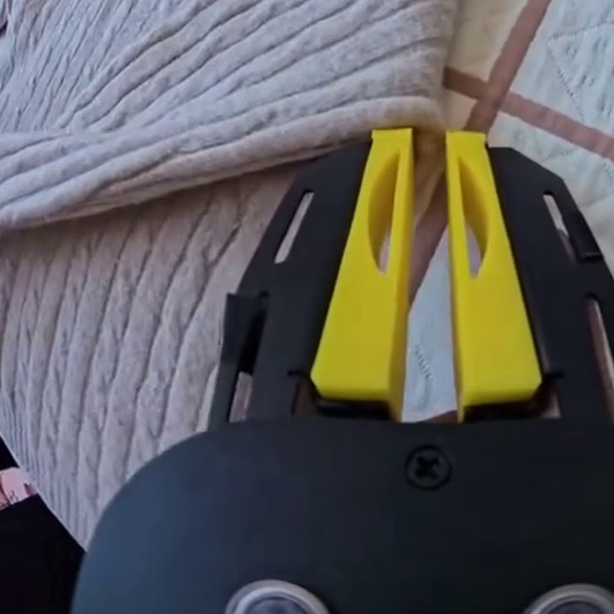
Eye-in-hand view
### If I'm looking through this camera, how far away is the spot at column 256, row 184?
15.9cm.

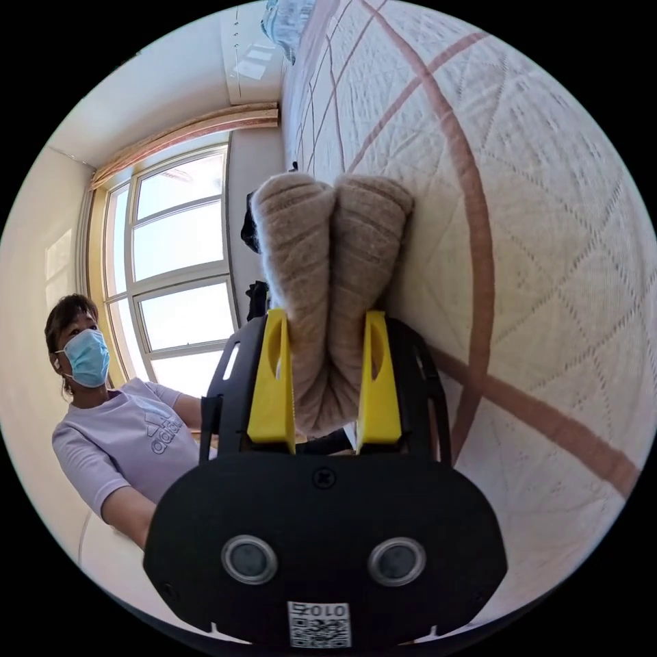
### If I'm looking through this camera, how far away is the spot at column 254, row 419?
6.4cm.

